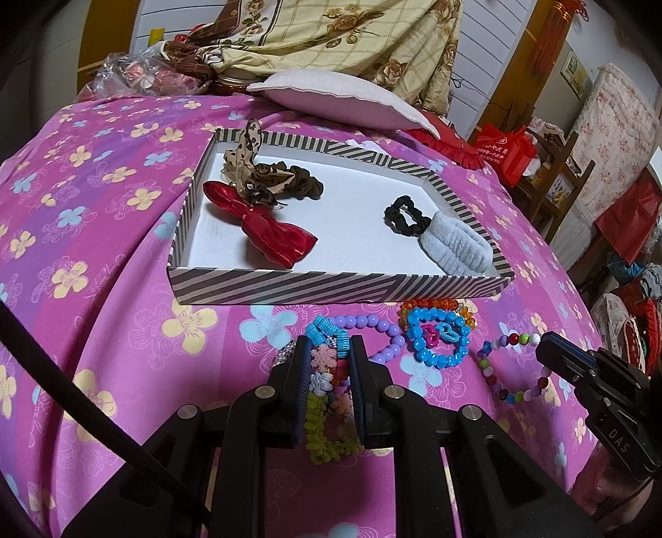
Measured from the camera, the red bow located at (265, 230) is 16 centimetres away.
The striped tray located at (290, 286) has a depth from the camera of 15 centimetres.
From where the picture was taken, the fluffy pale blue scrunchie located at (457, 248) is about 24 centimetres away.
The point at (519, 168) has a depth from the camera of 91 centimetres.
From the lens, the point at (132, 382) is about 10 centimetres away.
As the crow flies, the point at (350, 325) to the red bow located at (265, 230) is 9 centimetres.
